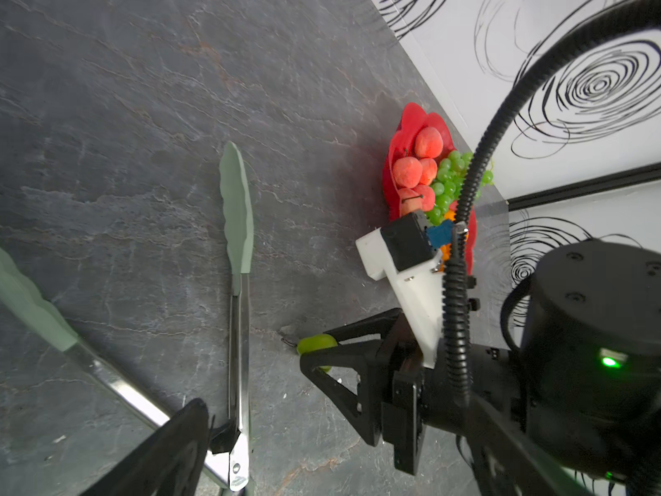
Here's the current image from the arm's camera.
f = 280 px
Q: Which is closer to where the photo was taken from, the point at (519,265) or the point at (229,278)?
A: The point at (229,278)
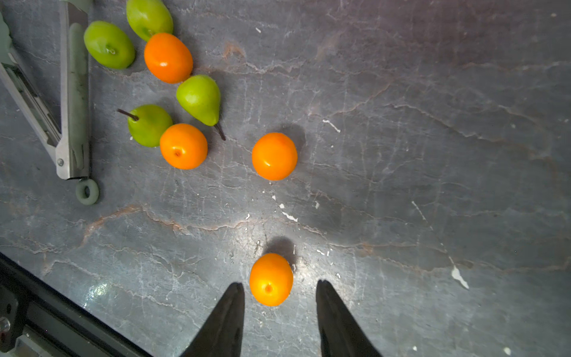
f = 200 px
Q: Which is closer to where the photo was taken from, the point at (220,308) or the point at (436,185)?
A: The point at (220,308)
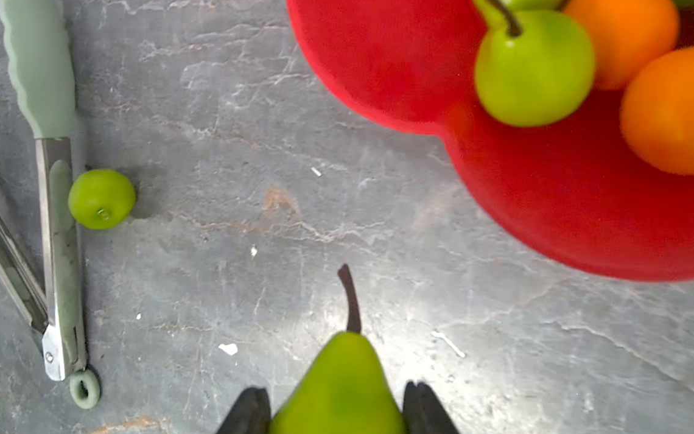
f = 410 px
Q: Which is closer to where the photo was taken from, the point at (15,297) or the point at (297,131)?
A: The point at (297,131)
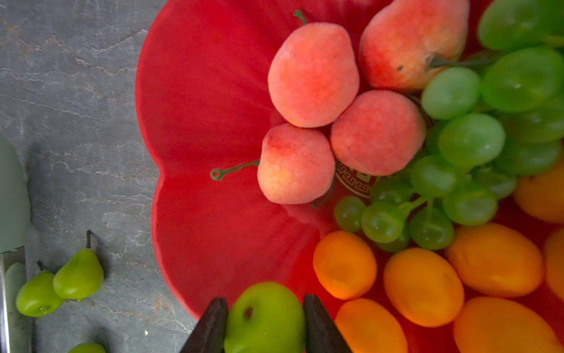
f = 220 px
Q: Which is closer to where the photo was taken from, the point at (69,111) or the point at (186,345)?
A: The point at (186,345)
